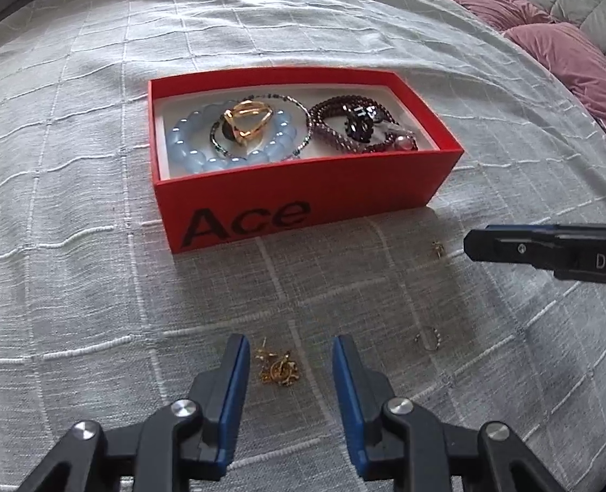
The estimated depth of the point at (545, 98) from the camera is 46.1 centimeters.
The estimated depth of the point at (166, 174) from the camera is 14.7 centimeters.
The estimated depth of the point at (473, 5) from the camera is 79.5 centimeters.
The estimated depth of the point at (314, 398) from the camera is 14.8 centimeters.
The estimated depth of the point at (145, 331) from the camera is 14.7 centimeters.
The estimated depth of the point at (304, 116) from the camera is 19.1 centimeters.
